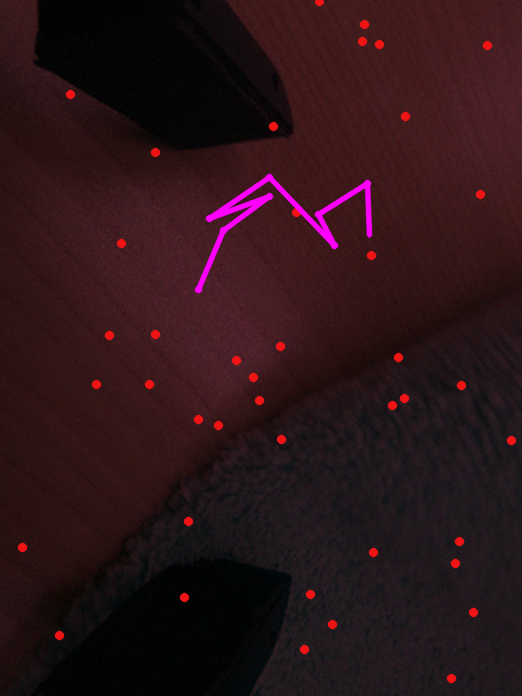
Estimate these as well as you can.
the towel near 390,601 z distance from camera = 11.1cm
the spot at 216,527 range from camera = 9.1cm
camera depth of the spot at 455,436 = 9.7cm
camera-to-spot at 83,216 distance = 9.0cm
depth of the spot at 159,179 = 9.5cm
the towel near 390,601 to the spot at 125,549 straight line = 6.1cm
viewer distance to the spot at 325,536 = 10.2cm
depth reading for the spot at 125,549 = 9.6cm
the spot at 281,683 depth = 10.1cm
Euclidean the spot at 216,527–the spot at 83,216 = 6.5cm
